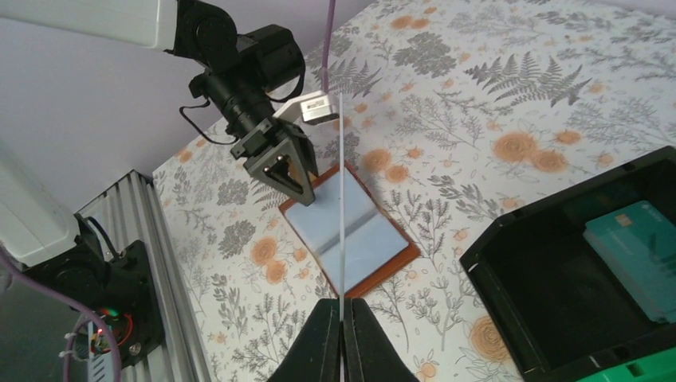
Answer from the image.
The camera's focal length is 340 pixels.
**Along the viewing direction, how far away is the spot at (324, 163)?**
about 50.8 centimetres

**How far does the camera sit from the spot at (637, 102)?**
about 37.6 centimetres

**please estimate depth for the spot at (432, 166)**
about 43.2 centimetres

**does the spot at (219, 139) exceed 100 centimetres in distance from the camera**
no

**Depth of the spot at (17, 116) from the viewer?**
about 55.7 centimetres

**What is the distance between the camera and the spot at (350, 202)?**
about 44.7 centimetres

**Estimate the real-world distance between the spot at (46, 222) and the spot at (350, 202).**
about 33.2 centimetres

